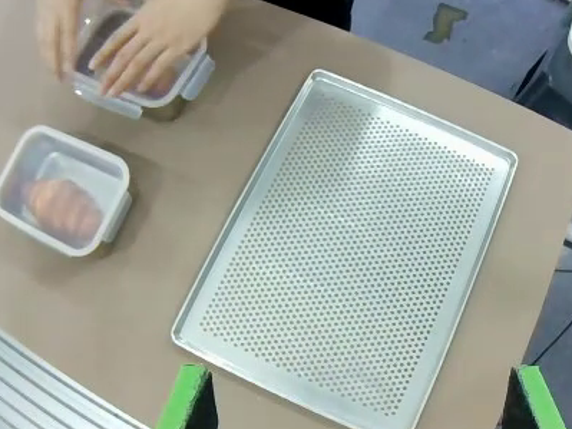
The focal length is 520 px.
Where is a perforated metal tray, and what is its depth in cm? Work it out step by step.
Pixel: (331, 289)
Endpoints: (284, 398), (415, 109)
Size in the image = √((415 − 284)² + (398 − 109)²) = 317 px
Actual size ≈ 40.7 cm
Depth = focal length × actual size ÷ size in the image = 520 × 40.7 ÷ 317 = 66.8 cm
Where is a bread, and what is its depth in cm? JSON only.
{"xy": [66, 213], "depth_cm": 58.9}
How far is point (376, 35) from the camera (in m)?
1.777
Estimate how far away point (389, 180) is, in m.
0.661
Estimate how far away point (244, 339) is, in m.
0.597
